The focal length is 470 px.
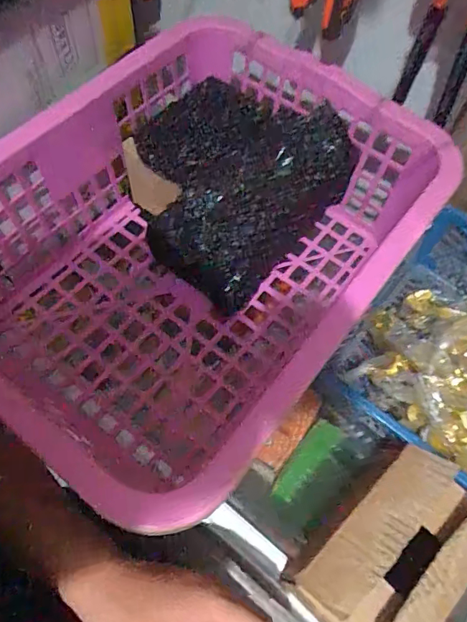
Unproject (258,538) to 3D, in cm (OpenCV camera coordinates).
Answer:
(2.1, 19.1, 39.6)

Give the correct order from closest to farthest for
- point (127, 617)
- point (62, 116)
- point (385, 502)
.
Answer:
point (127, 617), point (385, 502), point (62, 116)

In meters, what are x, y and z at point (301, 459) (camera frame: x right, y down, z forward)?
(0.084, 0.183, 0.579)

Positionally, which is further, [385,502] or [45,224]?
[45,224]

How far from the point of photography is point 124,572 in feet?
0.94

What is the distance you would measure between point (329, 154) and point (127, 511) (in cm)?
36.9

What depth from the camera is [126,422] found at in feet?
1.43

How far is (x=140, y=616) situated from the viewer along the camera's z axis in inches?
10.60

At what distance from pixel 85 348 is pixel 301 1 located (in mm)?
370

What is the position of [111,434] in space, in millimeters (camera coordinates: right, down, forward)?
(-111, 113, 431)

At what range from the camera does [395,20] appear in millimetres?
468

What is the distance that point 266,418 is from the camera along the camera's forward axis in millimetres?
300

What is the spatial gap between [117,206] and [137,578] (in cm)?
37.3

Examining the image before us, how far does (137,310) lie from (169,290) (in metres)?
0.04

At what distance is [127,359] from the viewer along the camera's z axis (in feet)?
1.51

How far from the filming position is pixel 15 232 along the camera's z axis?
0.44 metres

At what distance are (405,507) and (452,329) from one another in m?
0.19

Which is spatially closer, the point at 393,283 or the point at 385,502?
the point at 385,502

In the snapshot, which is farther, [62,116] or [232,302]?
[232,302]

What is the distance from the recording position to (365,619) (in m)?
0.30

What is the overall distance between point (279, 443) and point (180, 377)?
211mm

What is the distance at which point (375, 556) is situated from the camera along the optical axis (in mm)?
298

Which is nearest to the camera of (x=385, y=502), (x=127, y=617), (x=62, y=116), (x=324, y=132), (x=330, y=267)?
(x=127, y=617)
